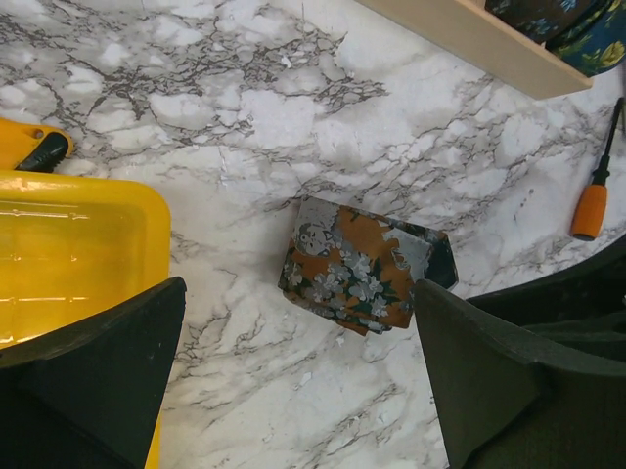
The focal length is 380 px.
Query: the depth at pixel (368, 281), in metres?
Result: Around 0.251 metres.
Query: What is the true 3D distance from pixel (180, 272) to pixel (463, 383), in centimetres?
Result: Somewhere around 20.6 centimetres.
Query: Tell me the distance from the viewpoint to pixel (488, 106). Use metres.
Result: About 0.370 metres from the camera.
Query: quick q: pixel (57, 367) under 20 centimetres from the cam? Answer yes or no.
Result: yes
